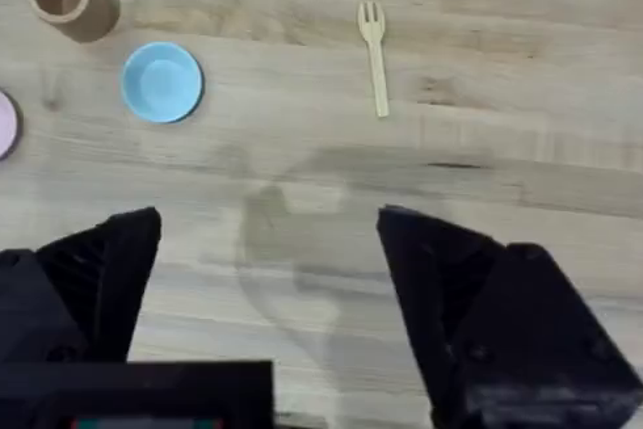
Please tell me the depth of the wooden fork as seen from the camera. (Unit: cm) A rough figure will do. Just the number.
48

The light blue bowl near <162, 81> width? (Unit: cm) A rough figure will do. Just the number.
8

